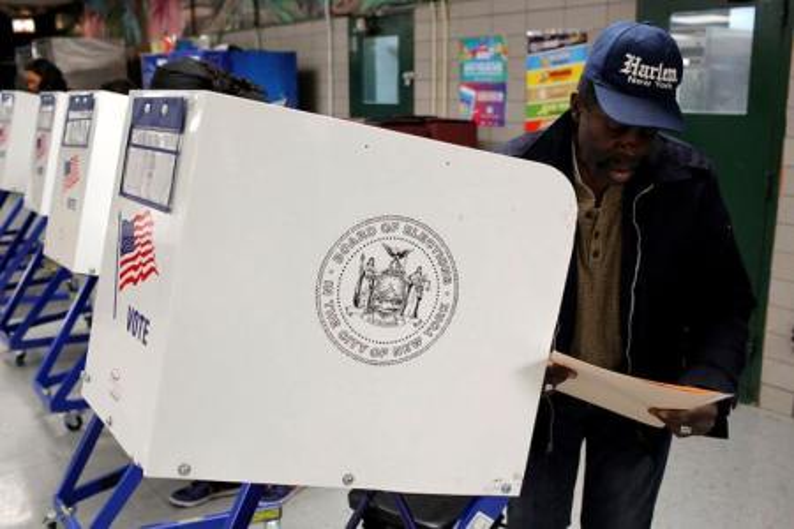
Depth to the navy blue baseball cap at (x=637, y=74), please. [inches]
around 91.1 inches
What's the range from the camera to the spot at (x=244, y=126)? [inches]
around 77.9 inches
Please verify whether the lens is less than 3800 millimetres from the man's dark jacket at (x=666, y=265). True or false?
true
